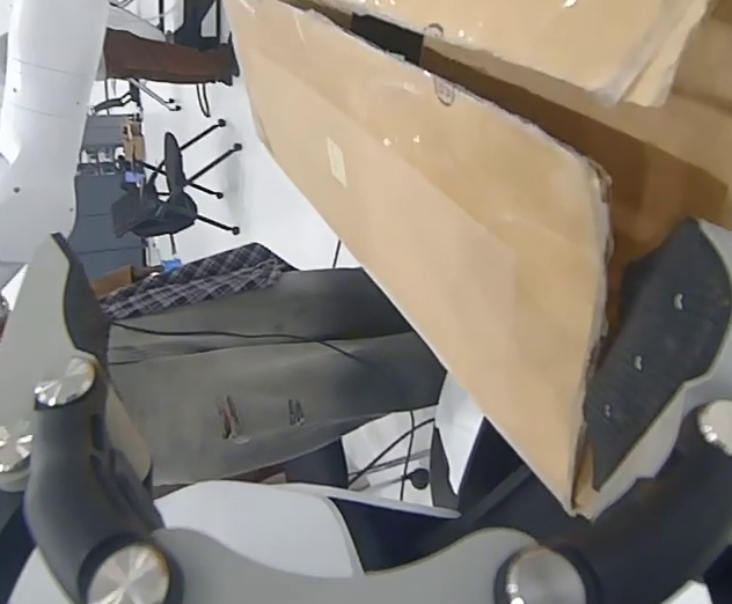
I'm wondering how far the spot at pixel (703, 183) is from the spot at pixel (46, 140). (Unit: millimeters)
Around 602 mm.
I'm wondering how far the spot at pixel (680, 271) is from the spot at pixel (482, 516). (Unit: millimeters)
Around 845 mm.
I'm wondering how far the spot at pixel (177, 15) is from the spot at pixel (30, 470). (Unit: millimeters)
Around 3489 mm.
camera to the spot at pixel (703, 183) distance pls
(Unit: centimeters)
I'd estimate 11.1 cm.
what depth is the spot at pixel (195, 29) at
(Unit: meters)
It's roughly 2.882 m from the lens.
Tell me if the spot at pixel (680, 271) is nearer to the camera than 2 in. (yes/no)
no
